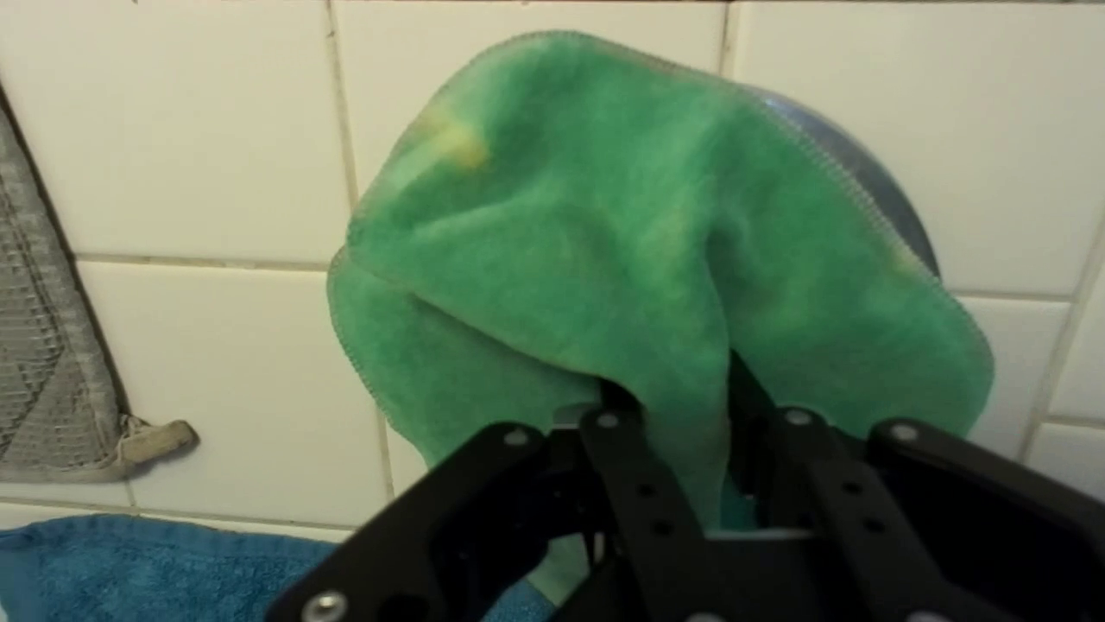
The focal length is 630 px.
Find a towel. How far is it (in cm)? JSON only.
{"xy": [611, 230], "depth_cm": 14.4}
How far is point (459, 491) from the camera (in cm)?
10.3
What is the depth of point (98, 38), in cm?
18.9
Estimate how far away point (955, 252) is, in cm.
19.0
